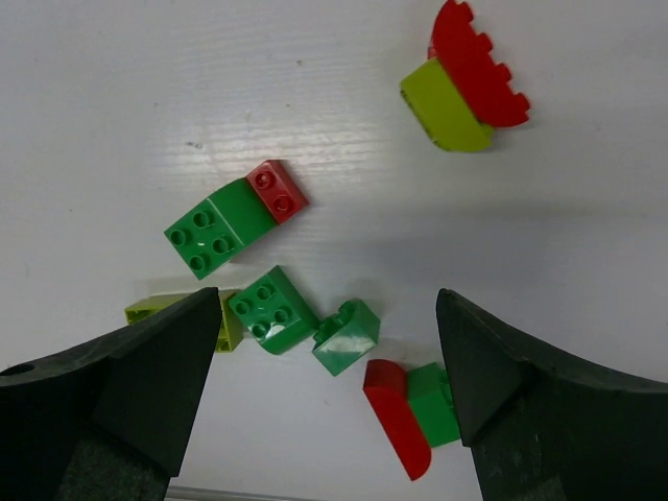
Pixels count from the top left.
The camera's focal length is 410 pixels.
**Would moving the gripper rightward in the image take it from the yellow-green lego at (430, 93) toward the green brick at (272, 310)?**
no

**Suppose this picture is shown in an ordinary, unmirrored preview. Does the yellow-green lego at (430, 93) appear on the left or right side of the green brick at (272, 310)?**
right

